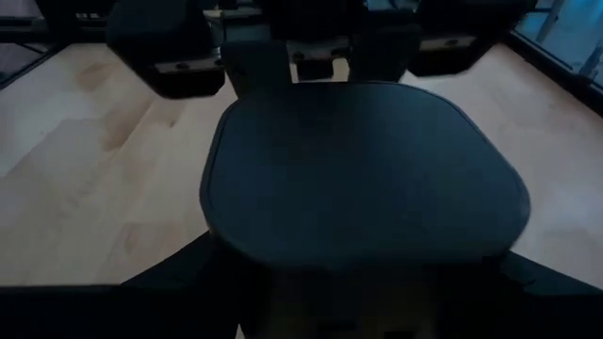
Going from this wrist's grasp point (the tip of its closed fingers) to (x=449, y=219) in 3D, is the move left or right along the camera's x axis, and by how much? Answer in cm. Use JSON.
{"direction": "right", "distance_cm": 2.0}

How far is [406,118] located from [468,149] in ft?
0.06

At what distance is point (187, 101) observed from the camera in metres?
0.36

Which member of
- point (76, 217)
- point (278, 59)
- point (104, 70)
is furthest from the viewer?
point (104, 70)

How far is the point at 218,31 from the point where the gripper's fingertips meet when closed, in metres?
0.11

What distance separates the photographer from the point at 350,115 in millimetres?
82

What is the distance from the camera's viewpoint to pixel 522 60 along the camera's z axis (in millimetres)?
460

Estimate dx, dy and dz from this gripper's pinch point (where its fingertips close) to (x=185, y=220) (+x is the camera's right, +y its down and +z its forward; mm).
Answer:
(-101, 19, 122)

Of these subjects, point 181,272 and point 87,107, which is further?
point 87,107

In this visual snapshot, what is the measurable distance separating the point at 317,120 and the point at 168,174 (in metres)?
0.23

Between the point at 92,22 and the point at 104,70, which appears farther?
the point at 92,22

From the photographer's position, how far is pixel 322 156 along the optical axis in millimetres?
72

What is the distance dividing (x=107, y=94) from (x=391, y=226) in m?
0.42

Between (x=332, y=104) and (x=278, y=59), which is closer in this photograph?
(x=332, y=104)

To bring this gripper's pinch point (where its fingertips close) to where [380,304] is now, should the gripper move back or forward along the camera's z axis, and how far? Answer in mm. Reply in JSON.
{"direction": "back", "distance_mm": 40}

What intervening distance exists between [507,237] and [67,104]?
44.7 centimetres

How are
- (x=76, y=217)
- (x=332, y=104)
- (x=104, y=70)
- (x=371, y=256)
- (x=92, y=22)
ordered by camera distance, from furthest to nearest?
(x=92, y=22) > (x=104, y=70) > (x=76, y=217) > (x=332, y=104) > (x=371, y=256)

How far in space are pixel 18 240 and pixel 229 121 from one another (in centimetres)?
24.0

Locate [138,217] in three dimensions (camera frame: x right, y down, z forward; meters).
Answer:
(-0.128, 0.036, 0.233)

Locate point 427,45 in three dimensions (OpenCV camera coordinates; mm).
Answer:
(66, -67, 160)

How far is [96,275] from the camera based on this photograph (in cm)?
19.7

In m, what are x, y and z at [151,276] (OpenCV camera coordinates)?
(-0.031, 0.021, 0.061)

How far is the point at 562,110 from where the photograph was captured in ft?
1.16

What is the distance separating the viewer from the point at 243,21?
14.0 cm

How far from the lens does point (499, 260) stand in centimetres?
6.4

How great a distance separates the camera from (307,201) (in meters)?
0.06

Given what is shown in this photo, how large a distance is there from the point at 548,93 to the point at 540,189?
20.5 centimetres
